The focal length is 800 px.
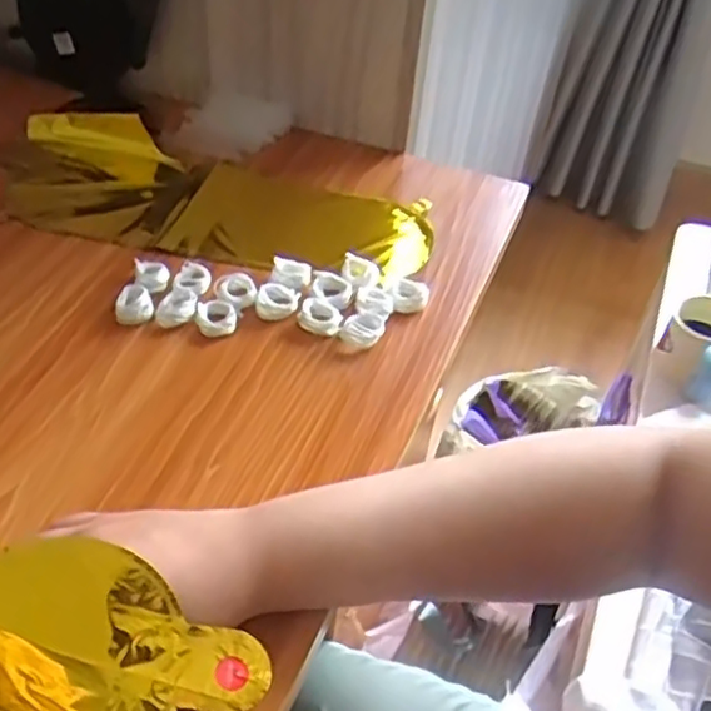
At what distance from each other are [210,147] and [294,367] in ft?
1.061

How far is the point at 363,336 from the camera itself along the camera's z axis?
21.58 inches

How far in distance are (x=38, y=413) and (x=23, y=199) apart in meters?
0.246

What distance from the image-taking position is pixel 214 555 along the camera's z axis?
14.54 inches

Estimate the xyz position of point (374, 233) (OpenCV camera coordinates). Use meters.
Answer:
(0.014, -0.106, 0.740)

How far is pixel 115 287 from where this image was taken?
57.5cm

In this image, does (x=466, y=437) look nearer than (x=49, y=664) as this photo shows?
No

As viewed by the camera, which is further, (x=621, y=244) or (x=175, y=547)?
(x=621, y=244)

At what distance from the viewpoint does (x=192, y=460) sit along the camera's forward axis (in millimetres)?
478

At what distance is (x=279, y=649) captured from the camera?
36.3 cm

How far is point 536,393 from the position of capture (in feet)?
4.511

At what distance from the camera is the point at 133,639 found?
0.339m

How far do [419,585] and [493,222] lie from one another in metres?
0.389

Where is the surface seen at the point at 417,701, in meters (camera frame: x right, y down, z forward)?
(0.048, 0.274, 0.610)

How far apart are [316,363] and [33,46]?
18.67 inches

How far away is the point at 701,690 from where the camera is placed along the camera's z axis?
0.748m

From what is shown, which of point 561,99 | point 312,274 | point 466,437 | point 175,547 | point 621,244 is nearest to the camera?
point 175,547

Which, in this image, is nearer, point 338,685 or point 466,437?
point 338,685

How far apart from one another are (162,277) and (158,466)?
0.170 metres

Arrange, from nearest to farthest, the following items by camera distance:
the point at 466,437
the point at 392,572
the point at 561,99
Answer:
the point at 392,572, the point at 466,437, the point at 561,99

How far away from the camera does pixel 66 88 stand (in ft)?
2.540

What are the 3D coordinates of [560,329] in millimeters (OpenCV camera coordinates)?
(425, -45, 1758)

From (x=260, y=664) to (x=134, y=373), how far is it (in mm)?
230
